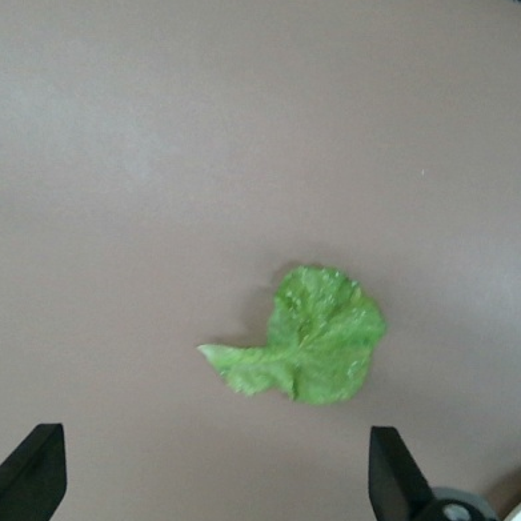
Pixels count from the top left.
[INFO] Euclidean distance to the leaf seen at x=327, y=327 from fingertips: 0.322 m.
